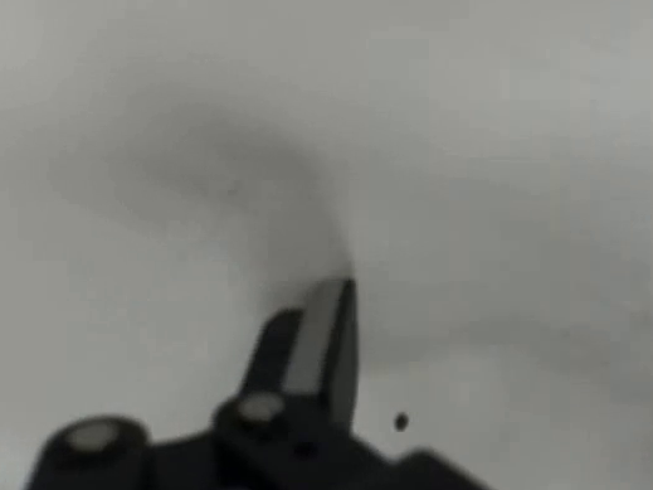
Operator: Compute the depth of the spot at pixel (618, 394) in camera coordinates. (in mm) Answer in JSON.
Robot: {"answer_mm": 171}
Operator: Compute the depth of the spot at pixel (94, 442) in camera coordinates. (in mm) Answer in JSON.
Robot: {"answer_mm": 109}
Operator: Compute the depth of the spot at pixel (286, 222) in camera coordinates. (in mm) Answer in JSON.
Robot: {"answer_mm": 154}
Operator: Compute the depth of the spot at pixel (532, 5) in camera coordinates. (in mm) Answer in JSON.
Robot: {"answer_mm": 144}
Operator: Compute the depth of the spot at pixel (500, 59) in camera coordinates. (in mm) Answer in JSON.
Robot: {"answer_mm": 147}
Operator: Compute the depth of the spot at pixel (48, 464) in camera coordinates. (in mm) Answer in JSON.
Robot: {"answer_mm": 109}
